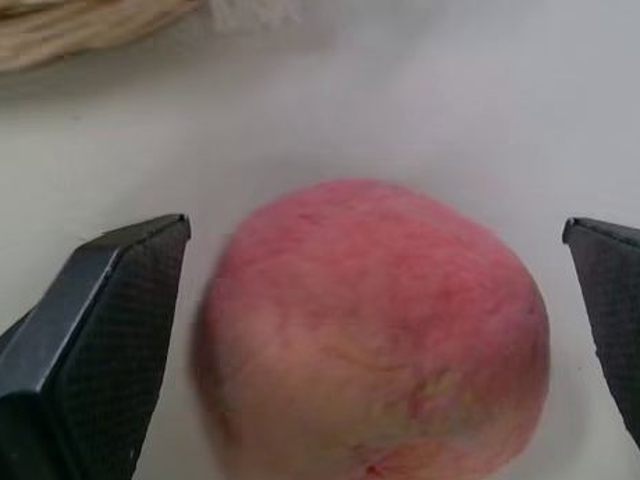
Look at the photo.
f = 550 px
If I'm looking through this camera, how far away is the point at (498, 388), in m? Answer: It's roughly 0.080m from the lens.
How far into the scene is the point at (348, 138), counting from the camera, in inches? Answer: 6.1in or so.
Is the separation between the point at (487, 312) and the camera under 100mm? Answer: yes
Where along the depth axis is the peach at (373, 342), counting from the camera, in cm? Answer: It's roughly 7.6cm from the lens.
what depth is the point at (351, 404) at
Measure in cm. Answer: That's 7.5cm.
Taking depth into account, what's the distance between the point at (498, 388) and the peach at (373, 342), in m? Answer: ~0.020m
